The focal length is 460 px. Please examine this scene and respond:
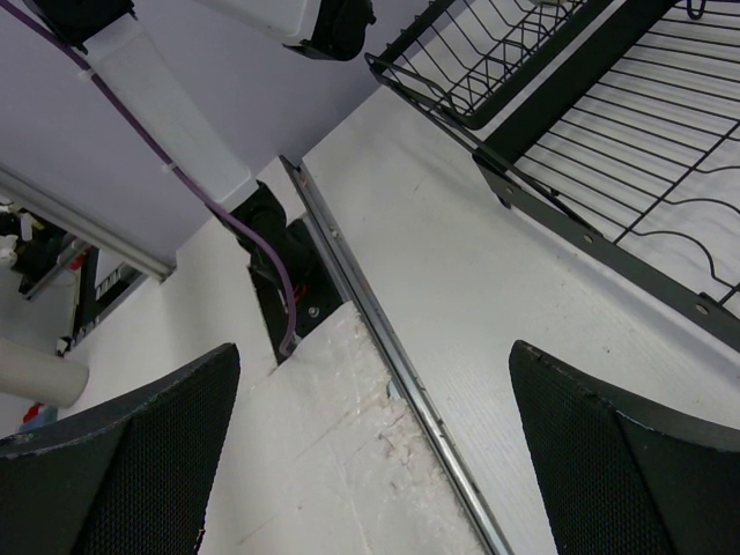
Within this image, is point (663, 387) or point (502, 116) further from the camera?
point (502, 116)

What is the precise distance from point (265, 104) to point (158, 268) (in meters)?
0.360

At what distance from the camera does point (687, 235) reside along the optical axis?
0.348m

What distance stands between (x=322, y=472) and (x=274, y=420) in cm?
10.0

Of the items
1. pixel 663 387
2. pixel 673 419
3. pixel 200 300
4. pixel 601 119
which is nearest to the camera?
pixel 673 419

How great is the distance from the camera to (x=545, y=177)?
1.520 feet

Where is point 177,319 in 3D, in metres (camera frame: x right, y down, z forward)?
(-0.337, 0.058, 0.757)

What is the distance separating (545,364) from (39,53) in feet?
2.518

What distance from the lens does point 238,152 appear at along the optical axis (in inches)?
30.96

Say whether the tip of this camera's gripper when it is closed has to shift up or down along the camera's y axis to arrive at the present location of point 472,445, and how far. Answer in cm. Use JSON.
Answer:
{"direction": "down", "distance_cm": 11.8}

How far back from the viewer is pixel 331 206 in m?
0.666

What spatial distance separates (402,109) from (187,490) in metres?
0.657

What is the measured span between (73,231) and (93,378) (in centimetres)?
28.0

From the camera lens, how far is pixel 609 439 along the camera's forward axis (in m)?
0.085

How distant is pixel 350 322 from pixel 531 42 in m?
0.428

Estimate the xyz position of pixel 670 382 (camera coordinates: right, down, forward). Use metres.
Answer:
(0.209, 0.070, 0.324)

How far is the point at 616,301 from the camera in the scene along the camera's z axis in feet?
1.218

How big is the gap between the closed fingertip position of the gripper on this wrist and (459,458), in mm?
277

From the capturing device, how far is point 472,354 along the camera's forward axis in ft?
1.393

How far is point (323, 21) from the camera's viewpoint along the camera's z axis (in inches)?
18.77

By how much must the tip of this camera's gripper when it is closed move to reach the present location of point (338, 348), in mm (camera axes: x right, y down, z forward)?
(-45, 54, 366)

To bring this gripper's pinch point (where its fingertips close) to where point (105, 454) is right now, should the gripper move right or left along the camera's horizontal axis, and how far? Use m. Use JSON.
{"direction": "left", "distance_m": 0.044}

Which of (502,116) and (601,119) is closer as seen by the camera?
(601,119)

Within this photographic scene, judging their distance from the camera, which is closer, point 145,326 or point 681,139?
point 681,139

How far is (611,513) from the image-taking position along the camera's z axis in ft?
0.279

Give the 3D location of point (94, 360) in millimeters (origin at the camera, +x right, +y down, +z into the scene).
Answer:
(-550, 146, 870)

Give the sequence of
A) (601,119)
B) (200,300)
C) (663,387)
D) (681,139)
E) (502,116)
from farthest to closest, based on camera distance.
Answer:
(200,300) > (502,116) > (601,119) > (681,139) > (663,387)
